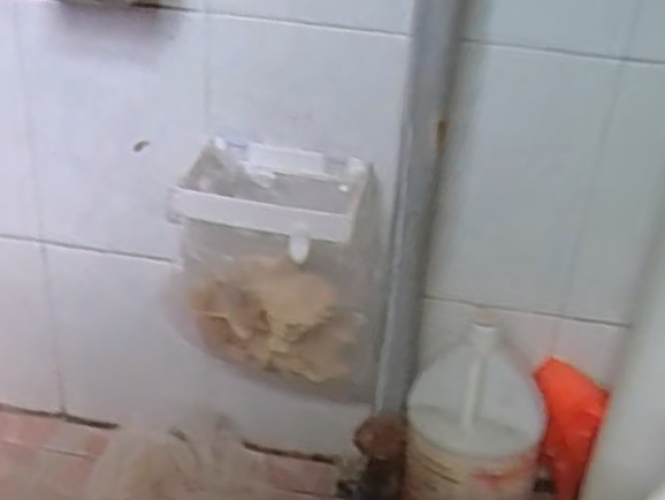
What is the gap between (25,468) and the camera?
1.06m

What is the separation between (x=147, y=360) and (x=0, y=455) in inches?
9.23

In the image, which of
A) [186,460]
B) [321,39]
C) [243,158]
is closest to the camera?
[321,39]

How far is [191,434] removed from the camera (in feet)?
3.44

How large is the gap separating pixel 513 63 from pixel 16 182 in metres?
0.58

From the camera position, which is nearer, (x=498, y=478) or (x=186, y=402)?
(x=498, y=478)

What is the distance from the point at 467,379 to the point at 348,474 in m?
0.30

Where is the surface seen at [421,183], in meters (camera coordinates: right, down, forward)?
(0.089, -0.066, 0.815)

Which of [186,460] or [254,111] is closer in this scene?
[254,111]

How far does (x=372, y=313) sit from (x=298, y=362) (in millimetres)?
96

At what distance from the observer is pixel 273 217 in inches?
31.48

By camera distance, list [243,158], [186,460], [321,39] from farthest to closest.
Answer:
[186,460], [243,158], [321,39]

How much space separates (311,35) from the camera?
0.81m

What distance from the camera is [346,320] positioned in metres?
0.87

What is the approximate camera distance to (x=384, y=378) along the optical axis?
3.025ft

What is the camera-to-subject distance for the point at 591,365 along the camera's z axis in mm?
928

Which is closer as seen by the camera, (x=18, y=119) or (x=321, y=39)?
(x=321, y=39)

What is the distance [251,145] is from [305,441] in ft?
1.35

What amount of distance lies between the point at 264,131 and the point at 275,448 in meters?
0.44

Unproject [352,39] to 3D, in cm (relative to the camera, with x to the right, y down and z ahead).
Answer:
(2.0, -20.8, 80.9)

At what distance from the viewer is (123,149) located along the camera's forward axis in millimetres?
912

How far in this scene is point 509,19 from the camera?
0.88 metres

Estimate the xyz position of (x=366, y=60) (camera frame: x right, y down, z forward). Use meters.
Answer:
(0.034, -0.190, 0.820)
